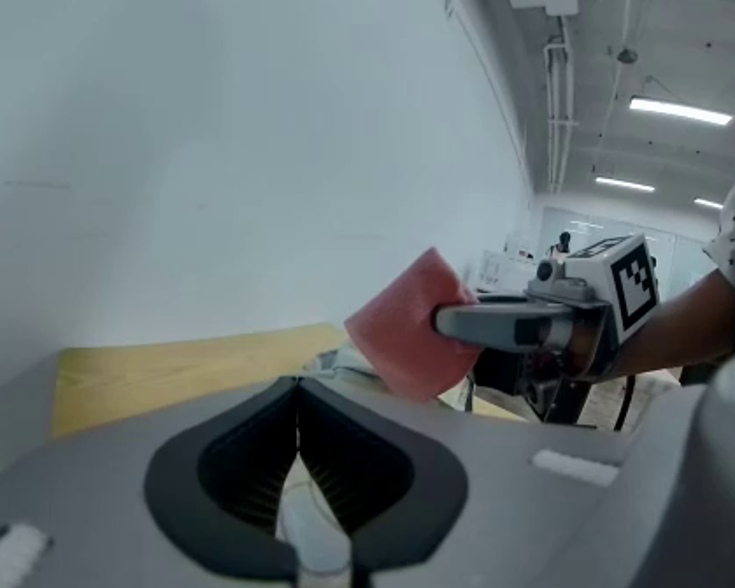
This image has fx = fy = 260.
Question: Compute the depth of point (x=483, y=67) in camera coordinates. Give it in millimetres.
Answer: 1277 mm.

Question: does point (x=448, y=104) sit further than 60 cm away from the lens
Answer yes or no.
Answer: Yes.

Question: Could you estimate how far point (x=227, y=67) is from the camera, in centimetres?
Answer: 29.7 cm.

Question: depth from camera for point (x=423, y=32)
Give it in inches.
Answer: 28.0 in.

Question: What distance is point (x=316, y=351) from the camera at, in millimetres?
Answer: 545 mm.

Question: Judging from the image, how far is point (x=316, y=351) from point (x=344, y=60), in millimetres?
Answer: 677 mm.

